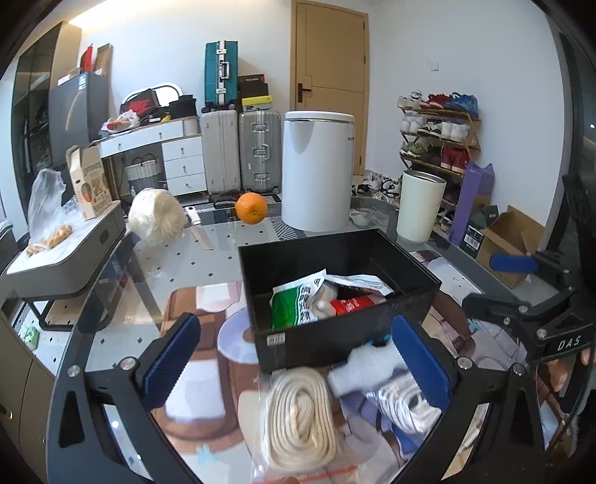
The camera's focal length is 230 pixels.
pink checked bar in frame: no
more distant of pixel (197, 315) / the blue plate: can't see any blue plate
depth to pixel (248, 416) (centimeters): 15
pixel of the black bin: (335, 335)
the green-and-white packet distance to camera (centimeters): 22
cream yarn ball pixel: (158, 216)
